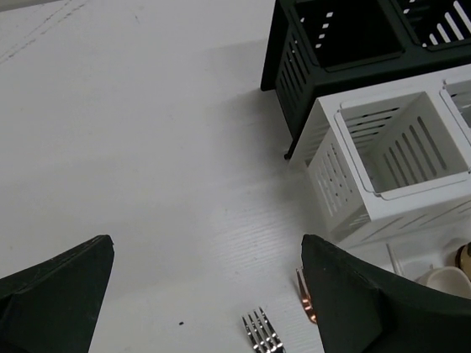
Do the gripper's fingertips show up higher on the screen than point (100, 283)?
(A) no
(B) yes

B

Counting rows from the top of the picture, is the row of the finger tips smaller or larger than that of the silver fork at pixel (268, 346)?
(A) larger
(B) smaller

B

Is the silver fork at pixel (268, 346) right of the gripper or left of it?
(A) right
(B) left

A

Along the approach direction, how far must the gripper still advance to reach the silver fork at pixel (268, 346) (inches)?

0.5 inches

